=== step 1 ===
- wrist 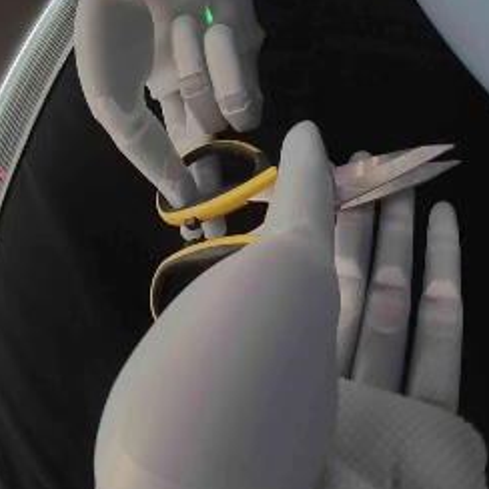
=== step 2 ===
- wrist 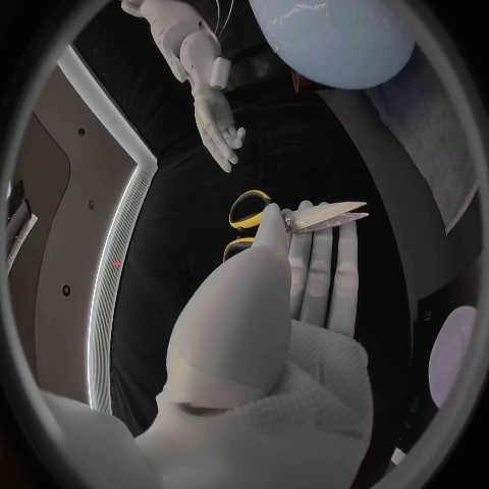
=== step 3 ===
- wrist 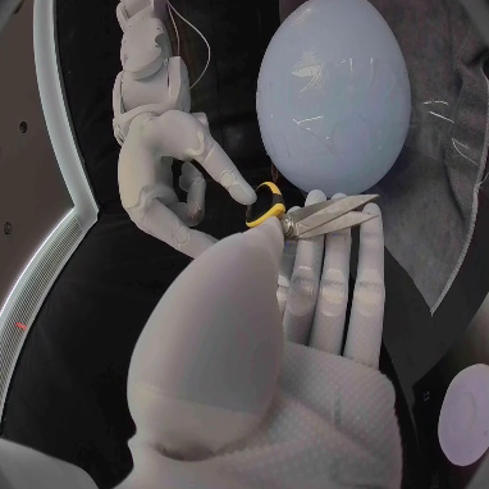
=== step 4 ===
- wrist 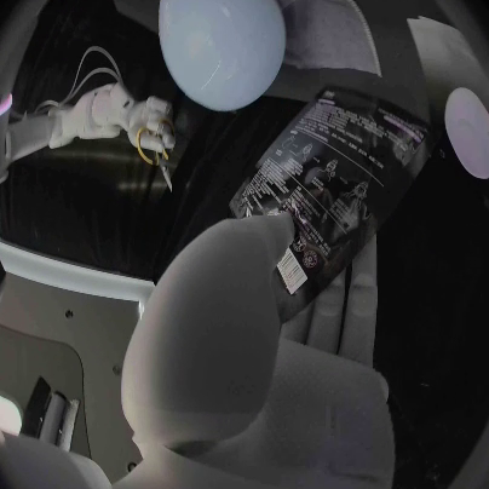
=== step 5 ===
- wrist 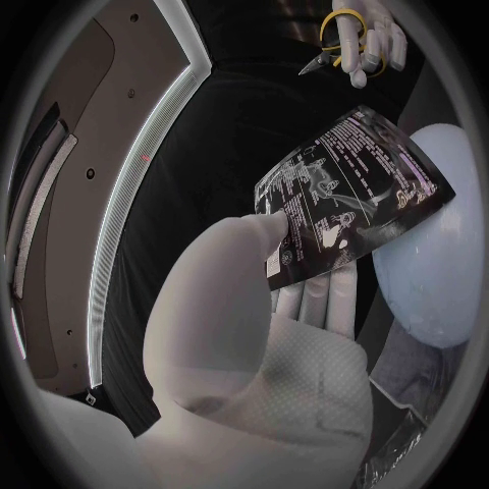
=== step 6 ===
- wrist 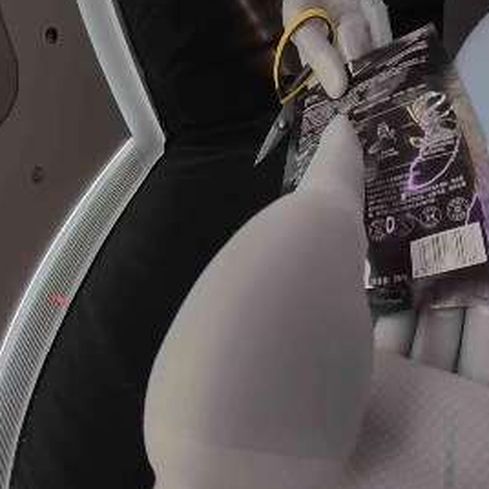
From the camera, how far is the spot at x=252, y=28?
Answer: It's 1.035 m away.
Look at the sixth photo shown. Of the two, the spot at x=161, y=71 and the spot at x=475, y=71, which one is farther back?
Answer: The spot at x=161, y=71, by depth.
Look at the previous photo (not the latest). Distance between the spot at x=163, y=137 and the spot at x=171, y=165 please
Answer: Close to 0.383 m.
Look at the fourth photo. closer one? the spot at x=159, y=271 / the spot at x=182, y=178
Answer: Closer: the spot at x=182, y=178
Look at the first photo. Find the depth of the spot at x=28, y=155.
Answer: Depth: 1.015 m.
